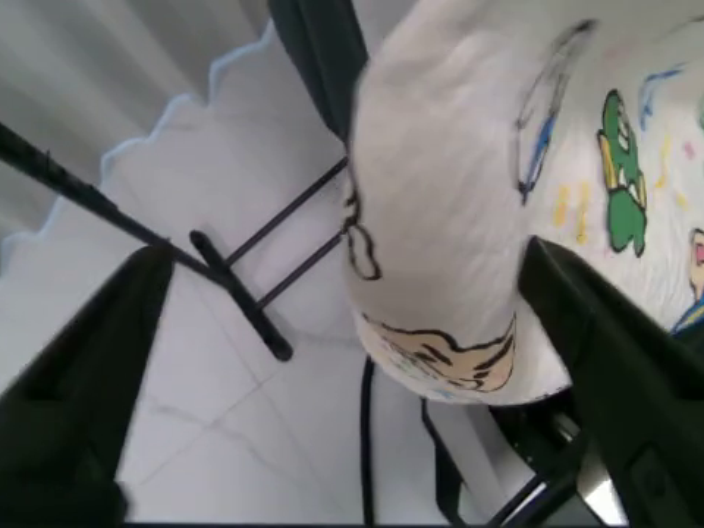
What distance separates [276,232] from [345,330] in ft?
0.966

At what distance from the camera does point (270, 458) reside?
37.60 inches

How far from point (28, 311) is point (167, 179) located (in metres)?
0.511

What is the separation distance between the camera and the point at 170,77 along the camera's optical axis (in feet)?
4.065

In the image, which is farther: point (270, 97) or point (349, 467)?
point (270, 97)

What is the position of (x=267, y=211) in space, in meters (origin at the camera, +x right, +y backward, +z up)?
(-0.208, -1.156, 0.127)

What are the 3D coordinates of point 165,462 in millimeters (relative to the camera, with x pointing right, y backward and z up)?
(-403, -989, -430)

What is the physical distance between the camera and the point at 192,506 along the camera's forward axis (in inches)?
37.35

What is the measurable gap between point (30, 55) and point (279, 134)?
587mm

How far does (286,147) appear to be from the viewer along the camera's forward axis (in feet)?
3.965

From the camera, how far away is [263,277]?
109.7 cm

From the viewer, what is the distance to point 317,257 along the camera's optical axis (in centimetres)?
108.8

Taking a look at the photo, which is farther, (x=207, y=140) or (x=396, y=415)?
(x=207, y=140)

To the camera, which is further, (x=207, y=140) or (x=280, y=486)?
(x=207, y=140)

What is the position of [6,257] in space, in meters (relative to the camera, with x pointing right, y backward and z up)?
(-0.977, -1.256, 0.019)

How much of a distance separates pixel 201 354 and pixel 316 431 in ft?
1.044

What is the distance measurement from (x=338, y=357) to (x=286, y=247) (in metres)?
0.287

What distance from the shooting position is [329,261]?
1.082 metres

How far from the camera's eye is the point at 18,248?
126.0cm

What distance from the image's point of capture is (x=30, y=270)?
4.033 ft

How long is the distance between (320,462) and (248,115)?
0.888m
